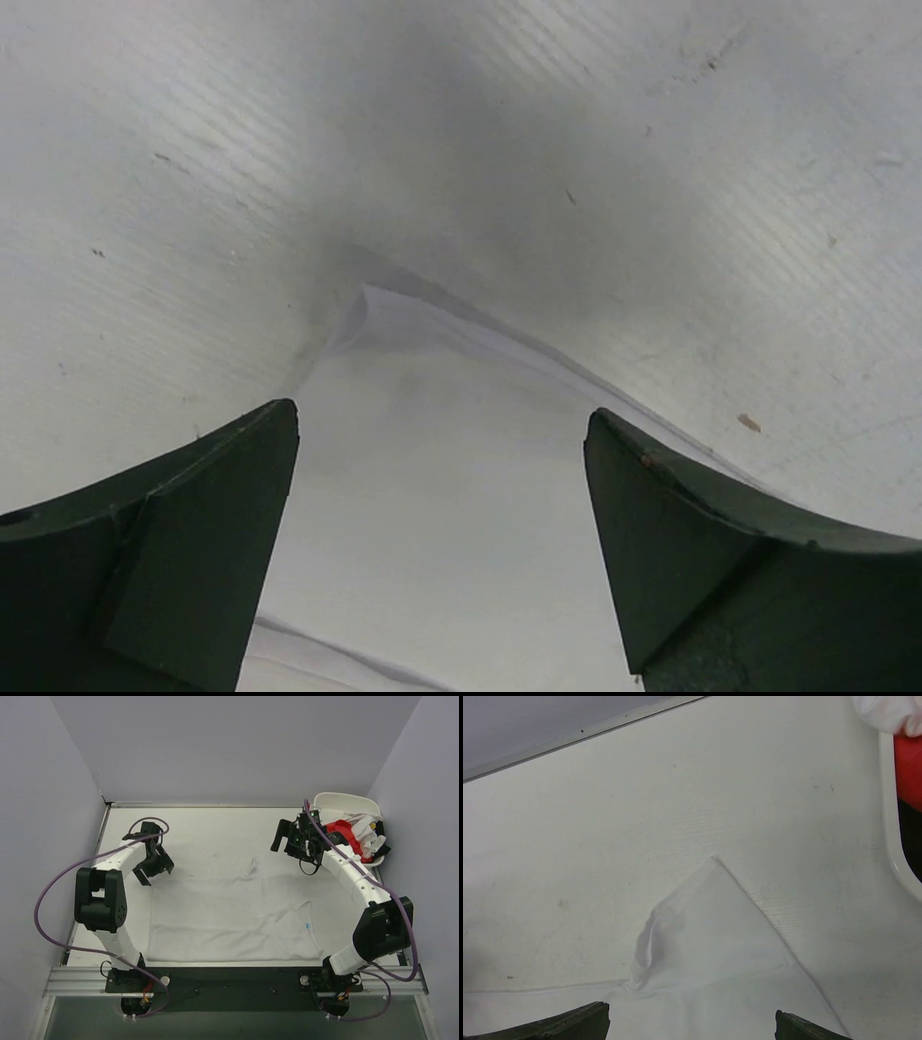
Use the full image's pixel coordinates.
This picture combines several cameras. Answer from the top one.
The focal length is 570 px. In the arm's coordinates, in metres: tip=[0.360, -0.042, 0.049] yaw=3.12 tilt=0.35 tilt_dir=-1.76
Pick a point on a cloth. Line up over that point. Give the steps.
Cloth: at (366, 296)
Where the gripper would land: (437, 346)
Offset right in the picture ≈ -0.021 m
Offset up in the picture ≈ 0.019 m
Picture right, in the arm's axes = (cos(yaw), sin(yaw)) = (cos(3.12), sin(3.12)) = (-1.000, 0.022)
Picture up, in the arm's axes = (-sin(yaw), cos(yaw)) = (-0.022, -1.000)
Move = offset right × picture right + offset up × picture up = -0.021 × (-1.000, 0.022) + 0.019 × (-0.022, -1.000) = (0.021, -0.019) m
New position = tip + move = (0.360, -0.042) + (0.021, -0.019) = (0.381, -0.061) m
Length of the move = √(0.021² + (-0.019)²) = 0.028 m
Lined up before moving (within 0.02 m)? 0.028 ≥ 0.02, so no
